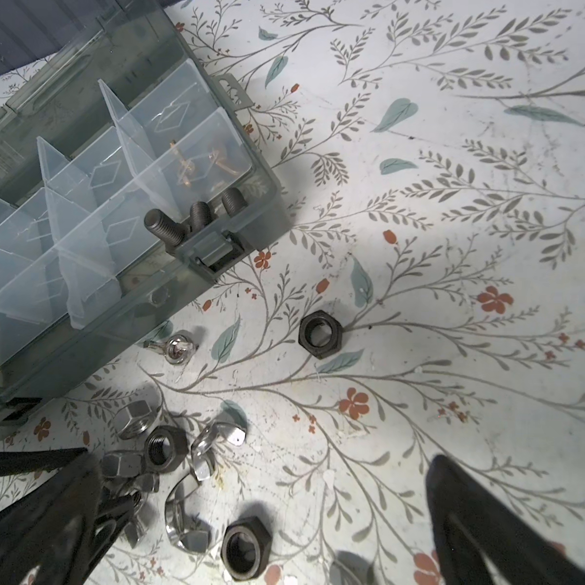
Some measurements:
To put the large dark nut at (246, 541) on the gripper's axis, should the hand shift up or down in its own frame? down
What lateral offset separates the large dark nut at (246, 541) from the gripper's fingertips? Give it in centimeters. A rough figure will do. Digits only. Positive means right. -1
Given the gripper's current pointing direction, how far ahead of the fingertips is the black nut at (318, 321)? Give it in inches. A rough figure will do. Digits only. 4
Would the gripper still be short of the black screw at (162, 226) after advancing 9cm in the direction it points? yes
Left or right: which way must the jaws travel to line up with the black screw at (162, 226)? left
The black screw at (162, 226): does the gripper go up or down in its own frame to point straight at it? up
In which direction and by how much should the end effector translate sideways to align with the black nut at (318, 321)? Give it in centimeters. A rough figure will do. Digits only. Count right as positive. 3
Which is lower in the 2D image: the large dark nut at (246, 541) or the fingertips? the large dark nut at (246, 541)
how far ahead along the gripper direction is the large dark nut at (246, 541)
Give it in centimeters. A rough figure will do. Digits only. 4
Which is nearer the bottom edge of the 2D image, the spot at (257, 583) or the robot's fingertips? the spot at (257, 583)
